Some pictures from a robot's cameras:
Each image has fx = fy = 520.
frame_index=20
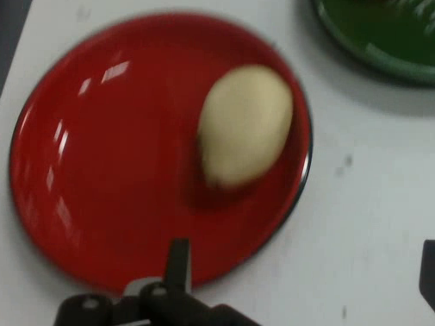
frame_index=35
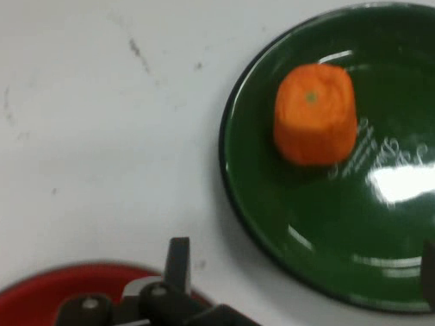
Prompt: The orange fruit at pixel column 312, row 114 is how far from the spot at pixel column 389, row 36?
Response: 111 mm

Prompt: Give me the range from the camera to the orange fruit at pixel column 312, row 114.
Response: 346 mm

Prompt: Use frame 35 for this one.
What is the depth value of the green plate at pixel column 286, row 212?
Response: 366 mm

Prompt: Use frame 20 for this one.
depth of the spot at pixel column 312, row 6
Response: 464 mm

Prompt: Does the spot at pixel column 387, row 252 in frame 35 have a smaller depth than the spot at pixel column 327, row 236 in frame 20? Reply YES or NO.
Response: YES

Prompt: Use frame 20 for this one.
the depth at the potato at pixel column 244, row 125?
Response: 381 mm

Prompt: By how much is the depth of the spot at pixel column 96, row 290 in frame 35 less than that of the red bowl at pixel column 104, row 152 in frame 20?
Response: 95 mm

